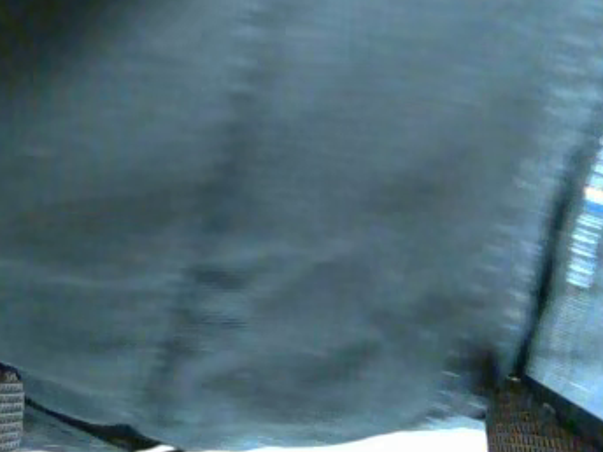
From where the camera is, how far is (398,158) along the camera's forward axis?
0.097 meters

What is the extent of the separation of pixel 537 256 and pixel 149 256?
0.077m

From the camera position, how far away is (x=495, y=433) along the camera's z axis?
9.8cm

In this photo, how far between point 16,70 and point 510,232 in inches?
3.61

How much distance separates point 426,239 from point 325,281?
21mm

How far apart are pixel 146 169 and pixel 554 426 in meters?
0.068

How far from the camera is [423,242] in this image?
10.9 cm

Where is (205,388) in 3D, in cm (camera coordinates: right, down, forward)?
(-2.0, 3.3, 11.6)

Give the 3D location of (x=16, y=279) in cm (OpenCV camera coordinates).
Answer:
(-4.9, 0.9, 9.4)

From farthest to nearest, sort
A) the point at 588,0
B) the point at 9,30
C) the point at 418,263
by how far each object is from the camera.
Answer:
the point at 418,263, the point at 588,0, the point at 9,30

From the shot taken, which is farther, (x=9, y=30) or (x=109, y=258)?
(x=109, y=258)

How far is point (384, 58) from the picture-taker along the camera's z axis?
8.6cm

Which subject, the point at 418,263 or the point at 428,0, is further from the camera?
the point at 418,263

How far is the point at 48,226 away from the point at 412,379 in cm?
8.3

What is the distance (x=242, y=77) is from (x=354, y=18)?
0.060 ft

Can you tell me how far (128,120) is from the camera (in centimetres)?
8.1

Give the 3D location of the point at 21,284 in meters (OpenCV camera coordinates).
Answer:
(-0.048, 0.010, 0.095)

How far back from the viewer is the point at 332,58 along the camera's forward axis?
0.084m

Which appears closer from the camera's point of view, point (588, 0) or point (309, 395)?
point (588, 0)

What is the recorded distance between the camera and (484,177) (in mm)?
105

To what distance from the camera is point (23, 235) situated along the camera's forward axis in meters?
0.089

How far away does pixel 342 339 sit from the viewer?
11.8 centimetres

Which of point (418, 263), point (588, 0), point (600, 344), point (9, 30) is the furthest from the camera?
point (600, 344)
